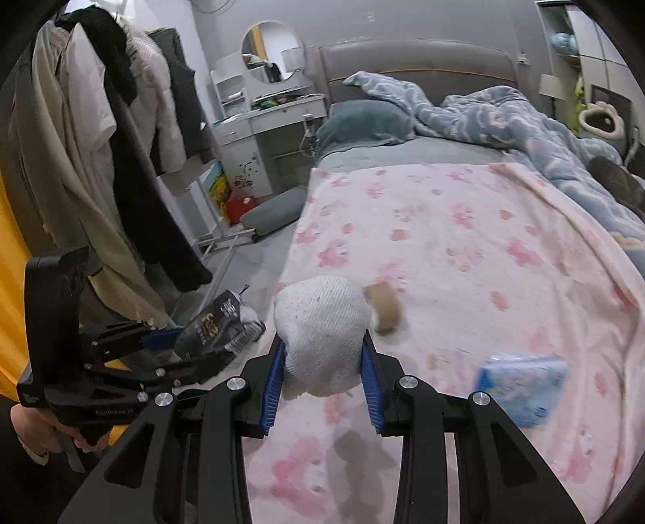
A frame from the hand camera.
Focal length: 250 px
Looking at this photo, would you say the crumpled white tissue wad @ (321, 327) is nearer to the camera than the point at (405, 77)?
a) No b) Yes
b
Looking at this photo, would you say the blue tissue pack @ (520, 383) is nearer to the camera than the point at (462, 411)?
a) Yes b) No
b
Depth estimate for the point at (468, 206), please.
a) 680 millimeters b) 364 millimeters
b
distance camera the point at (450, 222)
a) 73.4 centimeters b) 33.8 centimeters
b
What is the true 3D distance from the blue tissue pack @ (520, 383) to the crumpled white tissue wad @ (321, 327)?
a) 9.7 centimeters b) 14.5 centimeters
b
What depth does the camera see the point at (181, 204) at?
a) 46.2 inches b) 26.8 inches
a
